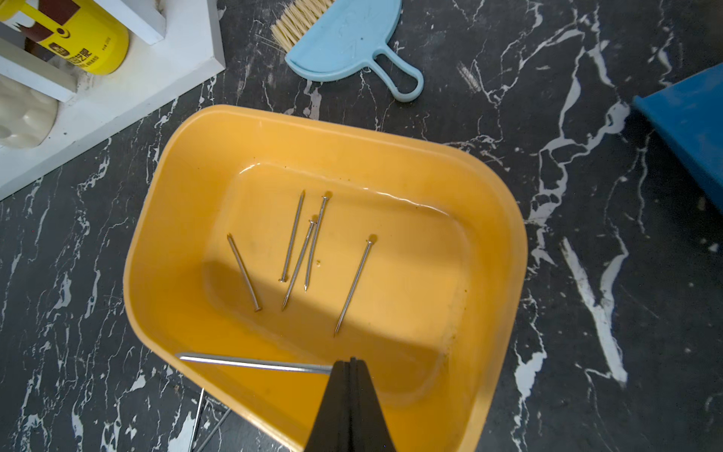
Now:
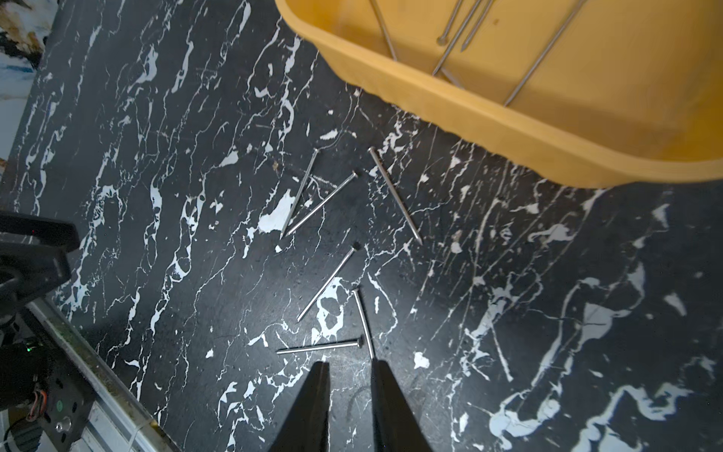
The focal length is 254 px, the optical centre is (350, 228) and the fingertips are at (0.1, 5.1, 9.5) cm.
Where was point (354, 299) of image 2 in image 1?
out of view
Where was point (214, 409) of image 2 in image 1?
out of view
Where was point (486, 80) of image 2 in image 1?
[317, 314]
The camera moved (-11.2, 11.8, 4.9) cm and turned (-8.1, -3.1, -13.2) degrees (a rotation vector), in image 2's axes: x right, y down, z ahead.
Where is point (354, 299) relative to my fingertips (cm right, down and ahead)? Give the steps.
Same point in image 1: out of view, so can't triangulate
Depth by eye ~ 18.8 cm
Right of the camera ~ 0.3 cm
Down from the camera ~ 4.9 cm
Offset = (right, down, depth) - fingertips = (0.3, 4.9, 18.8) - (0.1, 5.1, 9.5) = (0.2, -0.2, 9.3) cm
Between the fingers? no
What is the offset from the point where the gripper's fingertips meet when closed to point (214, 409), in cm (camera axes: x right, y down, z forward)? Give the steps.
Same point in image 1: out of view, so can't triangulate
Depth by eye ~ 22.1 cm
Right of the camera ~ -11.8 cm
Down from the camera ~ 14.7 cm
Offset = (right, down, depth) - fingertips = (-11.8, 14.7, 22.1) - (0.1, 5.1, 9.5) = (-11.9, 9.6, 12.6) cm
Between the fingers? no
